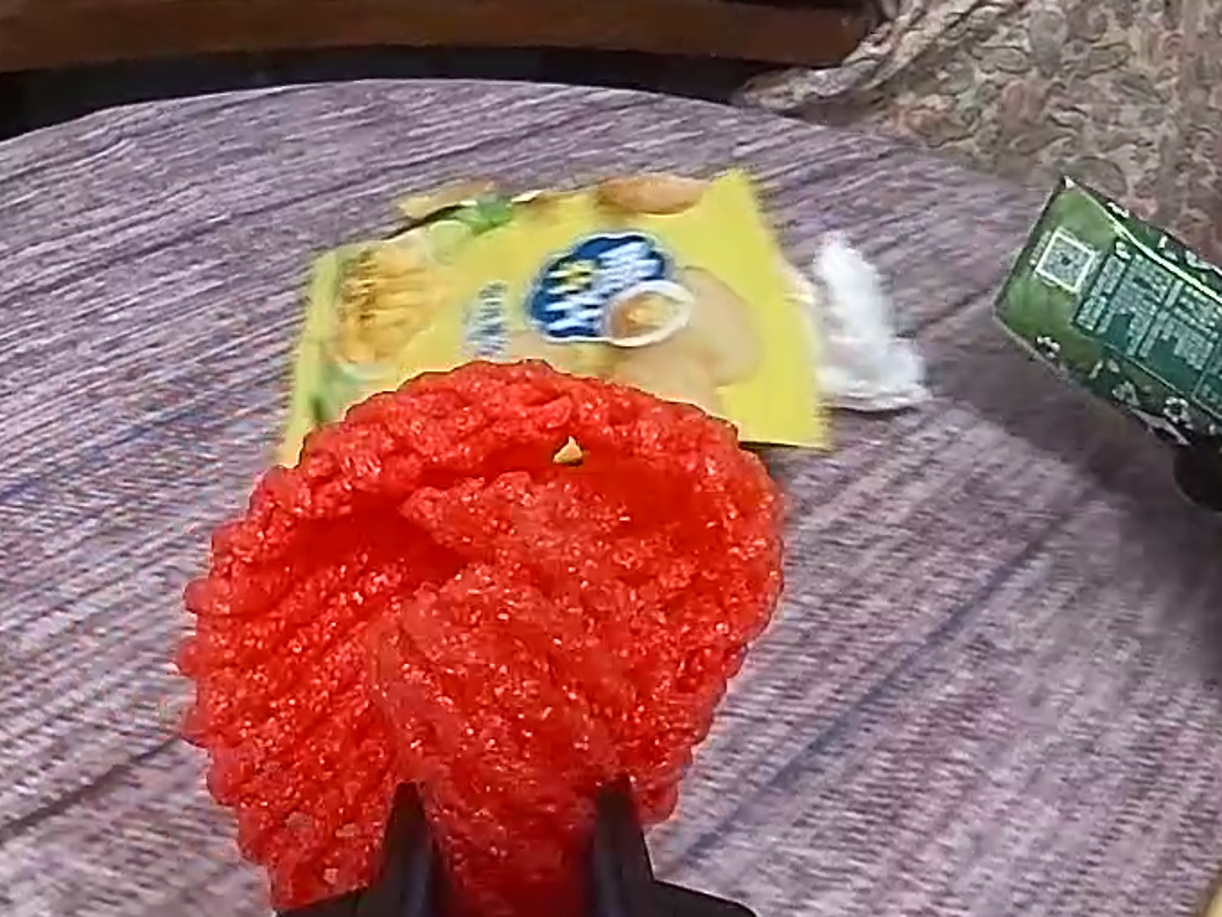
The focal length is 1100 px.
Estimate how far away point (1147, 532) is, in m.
0.263
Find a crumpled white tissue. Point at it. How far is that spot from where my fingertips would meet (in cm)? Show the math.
Where the fingertips would meet: at (514, 814), depth: about 13.1 cm
Crumpled white tissue: at (864, 336), depth: about 26.9 cm
Forward = object depth - fingertip depth = 26.9 - 13.1 = 13.8 cm
Right of the fingertips: about 8.9 cm
Down from the fingertips: about -8.4 cm
Total distance = sqrt(forward^2 + right^2 + down^2) = sqrt(13.8^2 + 8.9^2 + (-8.4)^2) = 18.4 cm
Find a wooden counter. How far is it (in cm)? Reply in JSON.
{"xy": [226, 17], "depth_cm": 57.9}
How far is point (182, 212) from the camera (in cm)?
34.1
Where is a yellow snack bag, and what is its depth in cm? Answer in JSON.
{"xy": [566, 307], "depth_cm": 26.1}
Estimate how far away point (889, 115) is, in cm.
66.2
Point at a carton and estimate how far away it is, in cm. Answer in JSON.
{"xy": [1195, 341], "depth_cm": 23.0}
